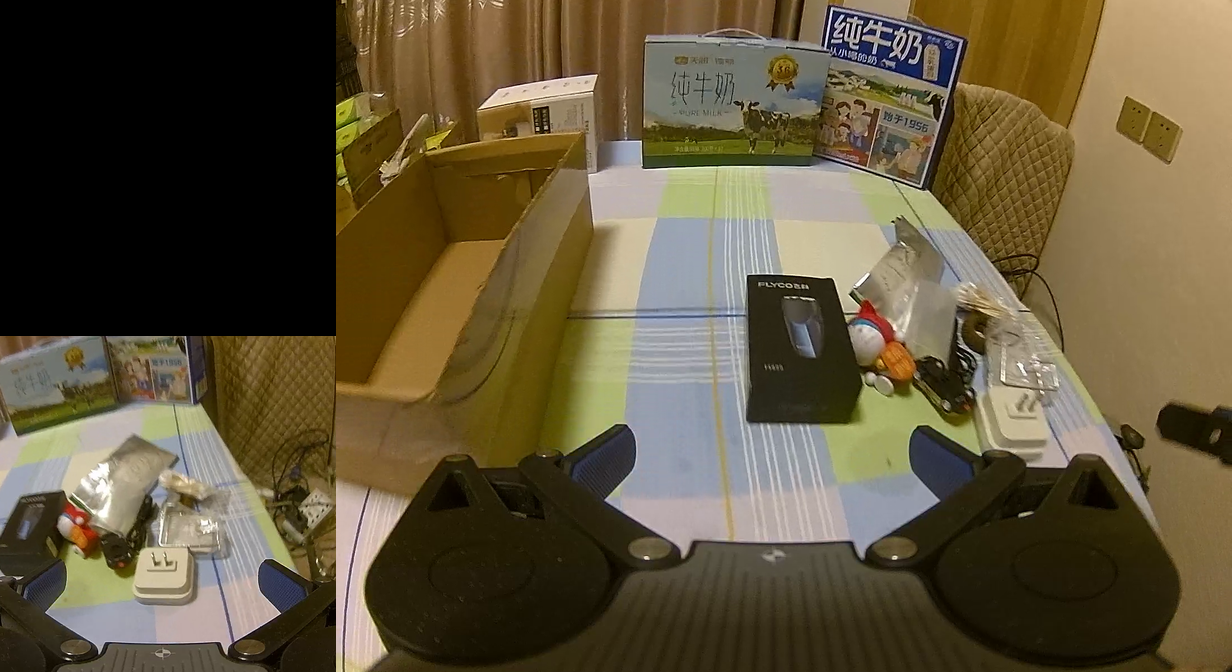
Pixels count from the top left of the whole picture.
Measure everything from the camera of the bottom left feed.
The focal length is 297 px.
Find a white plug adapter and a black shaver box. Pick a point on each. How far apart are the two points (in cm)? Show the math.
White plug adapter: pixel (165, 575), depth ≈ 30.2 cm
Black shaver box: pixel (30, 530), depth ≈ 36.2 cm
Offset across the image ≈ 18.1 cm
Depth offset = 36.2 - 30.2 = 6.0 cm
Total distance = √(offset across the image² + depth offset²) = √(18.1² + 6.0²) = 19.1 cm
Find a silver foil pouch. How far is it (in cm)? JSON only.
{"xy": [124, 482], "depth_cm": 42.7}
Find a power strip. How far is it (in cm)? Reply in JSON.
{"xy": [310, 510], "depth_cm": 70.8}
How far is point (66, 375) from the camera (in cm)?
63.6
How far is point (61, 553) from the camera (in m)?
0.382
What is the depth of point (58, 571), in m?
0.112
